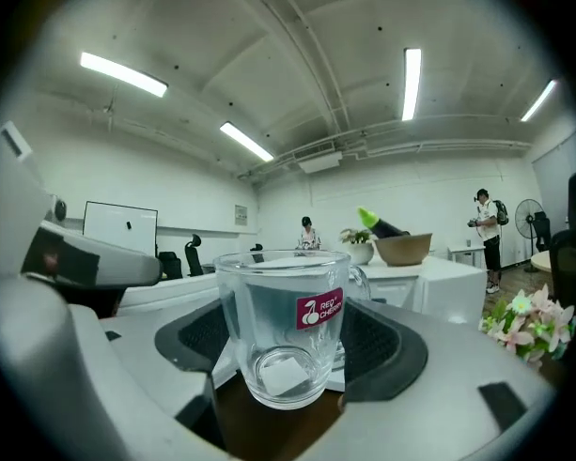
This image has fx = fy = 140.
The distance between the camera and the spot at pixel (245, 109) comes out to 2.16 m.
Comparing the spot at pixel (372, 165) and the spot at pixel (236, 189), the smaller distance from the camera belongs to the spot at pixel (372, 165).
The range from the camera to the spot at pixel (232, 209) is 3.86 m.
